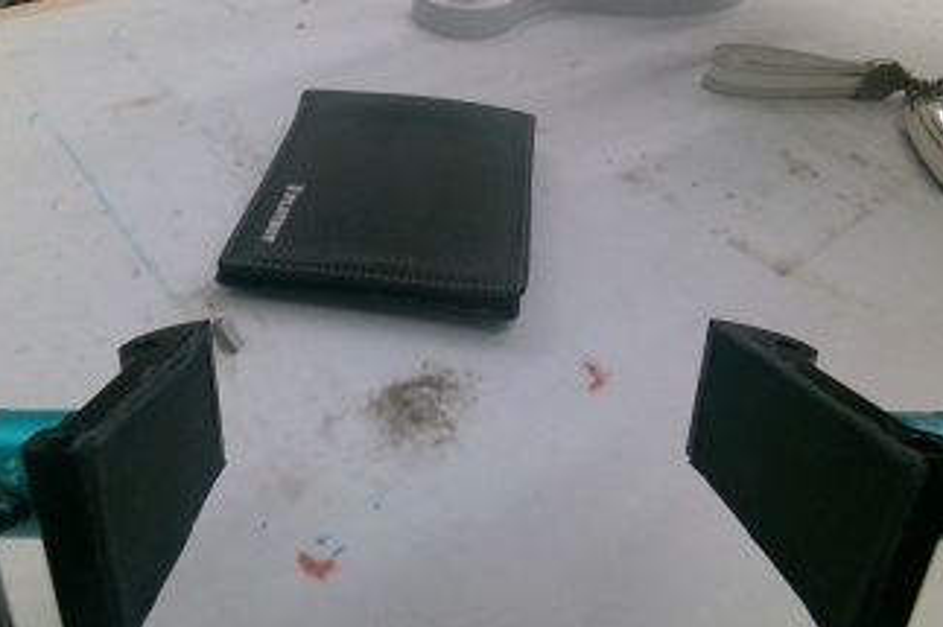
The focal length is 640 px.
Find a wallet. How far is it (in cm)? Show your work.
Location: (383, 217)
Edges: (264, 182), (531, 216)
Span in pixels = √((531 − 264)² + (216 − 182)²) = 269 px
True span ≈ 9.6 cm
Depth = focal length × true span / span in pixels = 640 × 9.6 / 269 = 22.8 cm
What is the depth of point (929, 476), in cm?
6.5
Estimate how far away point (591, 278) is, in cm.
22.3
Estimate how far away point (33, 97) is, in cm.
29.5
